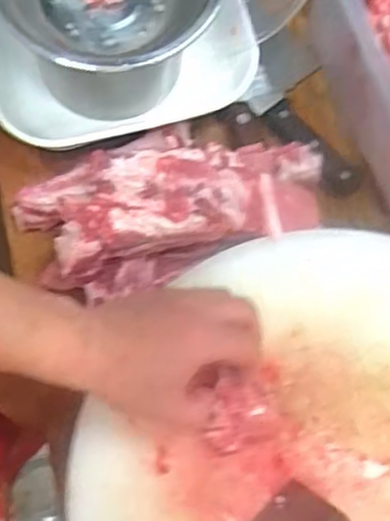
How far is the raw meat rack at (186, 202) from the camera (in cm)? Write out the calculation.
Edges: (52, 244), (320, 155)
Real size ≈ 24.5 cm
Size in pixels = sqrt((320 - 52)^2 + (244 - 155)^2) = 282 px
Focal length ≈ 720 px
Distance = focal length * real size / size in pixels = 720 * 24.5 / 282 = 62.6 cm
